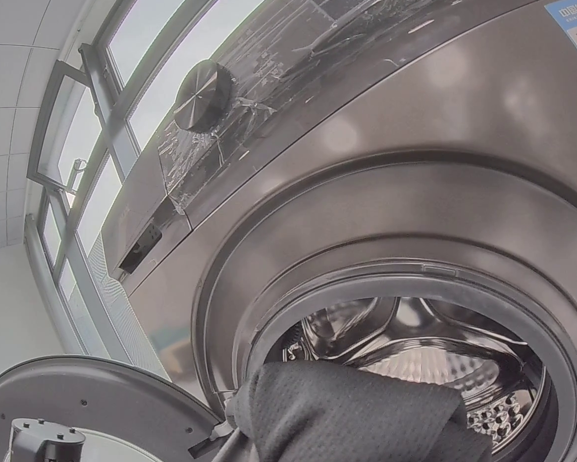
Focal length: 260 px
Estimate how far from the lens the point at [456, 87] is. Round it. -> About 12 cm.
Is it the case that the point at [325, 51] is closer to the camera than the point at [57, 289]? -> Yes.
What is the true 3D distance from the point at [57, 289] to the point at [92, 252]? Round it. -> About 180 cm.
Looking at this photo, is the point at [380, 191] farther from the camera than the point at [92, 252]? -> No.
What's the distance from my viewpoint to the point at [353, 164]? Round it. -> About 16 cm.
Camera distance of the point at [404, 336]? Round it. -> About 43 cm.
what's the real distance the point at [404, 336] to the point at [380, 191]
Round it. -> About 39 cm.
